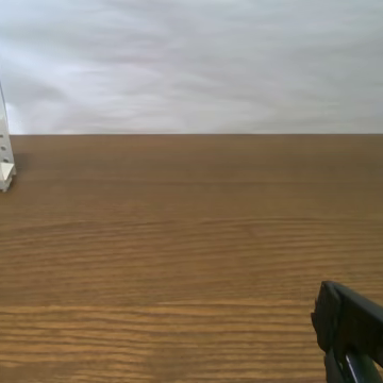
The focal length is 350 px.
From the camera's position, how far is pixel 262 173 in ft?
1.76

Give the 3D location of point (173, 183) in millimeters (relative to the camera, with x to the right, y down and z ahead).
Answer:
(-26, -11, 490)

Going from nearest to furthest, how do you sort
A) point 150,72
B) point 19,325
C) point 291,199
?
point 19,325 → point 291,199 → point 150,72

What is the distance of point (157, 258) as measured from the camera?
35.9 centimetres

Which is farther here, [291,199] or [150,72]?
[150,72]

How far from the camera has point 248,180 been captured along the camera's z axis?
1.689ft

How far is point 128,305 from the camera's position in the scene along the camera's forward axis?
303 mm

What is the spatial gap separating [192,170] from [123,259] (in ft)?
0.69

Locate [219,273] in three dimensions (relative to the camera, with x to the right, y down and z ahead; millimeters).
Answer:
(27, 81, 352)

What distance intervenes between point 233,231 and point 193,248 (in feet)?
0.19

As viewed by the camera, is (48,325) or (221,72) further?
(221,72)

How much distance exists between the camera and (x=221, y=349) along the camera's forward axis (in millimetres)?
279

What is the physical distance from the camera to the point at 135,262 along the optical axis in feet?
1.15

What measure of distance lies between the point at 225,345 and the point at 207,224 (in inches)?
6.24

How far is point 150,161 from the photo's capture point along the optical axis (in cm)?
53.9

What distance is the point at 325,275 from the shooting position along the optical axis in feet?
1.20

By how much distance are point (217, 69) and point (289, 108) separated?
0.509 feet
